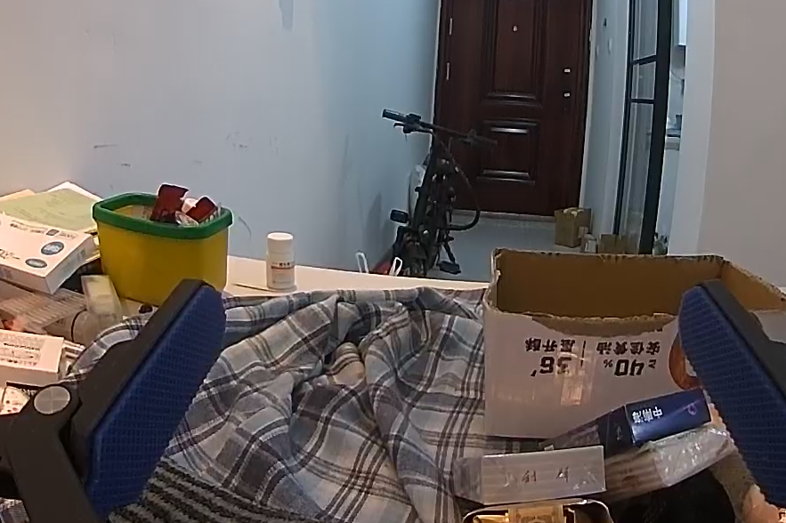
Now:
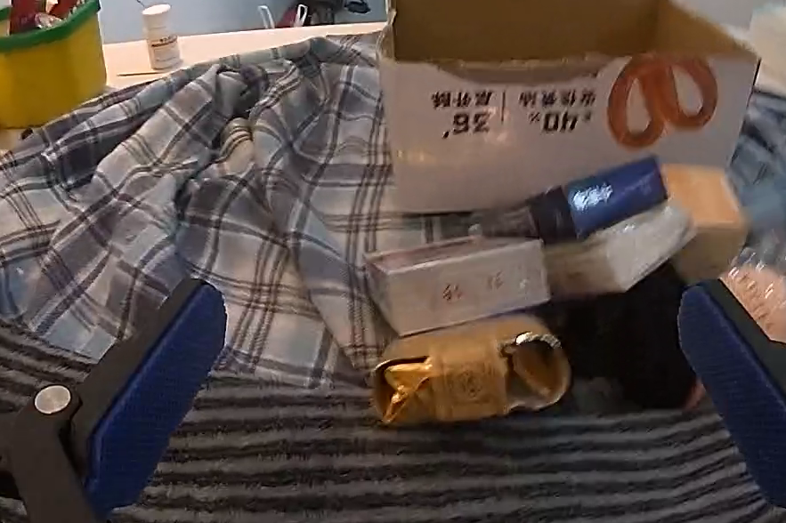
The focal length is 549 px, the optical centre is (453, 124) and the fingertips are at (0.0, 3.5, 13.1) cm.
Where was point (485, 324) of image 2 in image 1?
[552, 500]
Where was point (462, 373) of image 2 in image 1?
out of view
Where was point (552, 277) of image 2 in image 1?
[609, 477]
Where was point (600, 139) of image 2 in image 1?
[662, 381]
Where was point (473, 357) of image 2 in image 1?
[542, 512]
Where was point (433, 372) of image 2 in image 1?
[510, 521]
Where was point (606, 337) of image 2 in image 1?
out of view
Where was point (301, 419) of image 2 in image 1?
out of view
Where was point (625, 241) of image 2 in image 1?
[672, 450]
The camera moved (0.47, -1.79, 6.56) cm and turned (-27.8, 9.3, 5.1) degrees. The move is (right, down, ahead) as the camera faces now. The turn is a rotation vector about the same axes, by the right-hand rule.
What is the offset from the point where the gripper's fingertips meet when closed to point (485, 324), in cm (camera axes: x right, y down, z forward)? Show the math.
Match in image 1: (552, 500)
Lens distortion: too large to triangulate
Depth by eye ≈ 16.8 cm
Right of the camera ≈ 1.0 cm
Down from the camera ≈ 6.4 cm
From the fingertips = (right, down, depth) - fingertips = (1.0, 6.4, 16.8) - (0.0, 3.5, 13.1) = (1.0, 2.9, 3.7) cm
Would closing now pinch that exact spot? no
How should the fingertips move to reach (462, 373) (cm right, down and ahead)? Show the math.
Match in image 1: out of view, so can't triangulate
Depth by eye ≈ 14.1 cm
Right of the camera ≈ 0.2 cm
Down from the camera ≈ 6.9 cm
From the fingertips = (right, down, depth) - fingertips = (0.2, 6.9, 14.1) - (0.0, 3.5, 13.1) = (0.2, 3.4, 1.0) cm
Would closing now pinch that exact spot? no
